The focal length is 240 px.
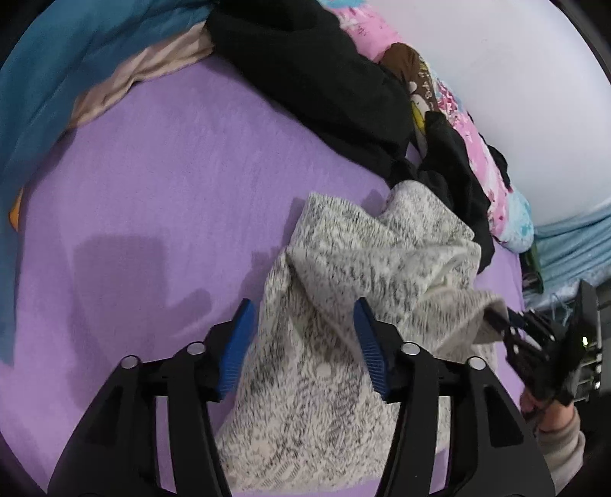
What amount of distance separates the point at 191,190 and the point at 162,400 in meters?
0.191

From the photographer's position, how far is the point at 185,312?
0.173 m

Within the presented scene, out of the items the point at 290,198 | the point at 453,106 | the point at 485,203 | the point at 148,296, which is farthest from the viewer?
the point at 453,106

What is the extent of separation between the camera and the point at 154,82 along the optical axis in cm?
21.3

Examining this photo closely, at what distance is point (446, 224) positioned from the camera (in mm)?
301

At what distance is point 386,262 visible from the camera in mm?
179

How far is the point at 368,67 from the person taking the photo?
0.948ft

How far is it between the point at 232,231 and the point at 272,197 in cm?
6.6

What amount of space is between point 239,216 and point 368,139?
0.251 metres

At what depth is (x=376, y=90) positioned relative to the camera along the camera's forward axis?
1.024ft

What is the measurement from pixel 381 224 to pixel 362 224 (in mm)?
23

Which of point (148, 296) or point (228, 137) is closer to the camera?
point (148, 296)

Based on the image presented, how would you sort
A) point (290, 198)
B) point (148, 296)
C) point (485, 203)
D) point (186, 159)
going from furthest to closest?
point (485, 203) → point (290, 198) → point (186, 159) → point (148, 296)

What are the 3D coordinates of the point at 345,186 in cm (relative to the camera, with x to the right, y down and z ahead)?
(6.6, -9.5, 33.8)

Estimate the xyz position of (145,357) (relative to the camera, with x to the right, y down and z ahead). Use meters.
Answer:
(-0.121, 0.083, 0.143)

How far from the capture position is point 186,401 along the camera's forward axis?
5.2 centimetres

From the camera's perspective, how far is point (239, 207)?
0.232 m

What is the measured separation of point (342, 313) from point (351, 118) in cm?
28.5

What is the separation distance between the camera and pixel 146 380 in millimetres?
60

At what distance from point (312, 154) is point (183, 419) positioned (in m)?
0.336

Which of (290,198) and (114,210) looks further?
(290,198)

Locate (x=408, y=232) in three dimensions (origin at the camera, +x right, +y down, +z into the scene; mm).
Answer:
(127, -22, 261)
